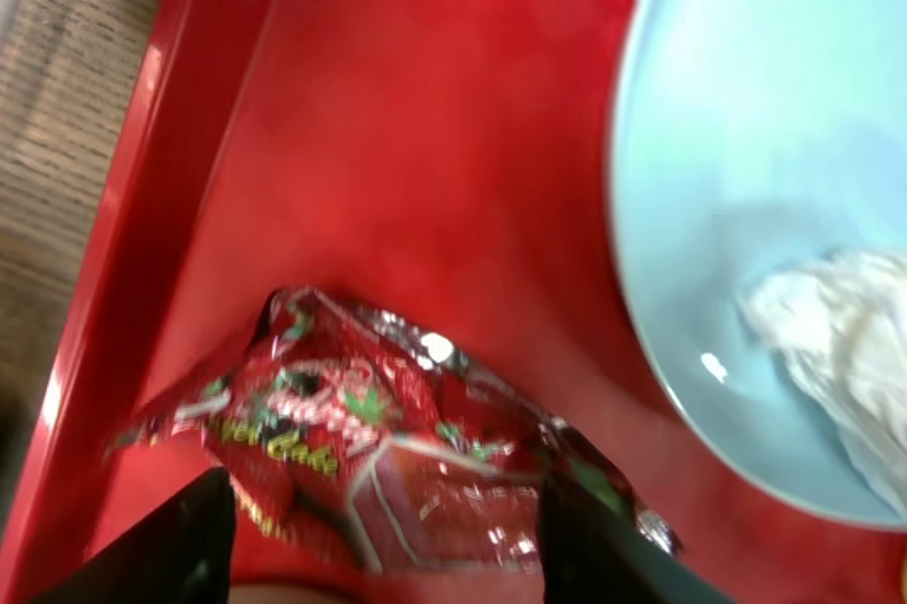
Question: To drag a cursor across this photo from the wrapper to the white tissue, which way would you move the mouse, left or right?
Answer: Right.

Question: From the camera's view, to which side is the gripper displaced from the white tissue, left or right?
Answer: Left.

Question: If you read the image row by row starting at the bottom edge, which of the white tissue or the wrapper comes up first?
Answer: The wrapper.

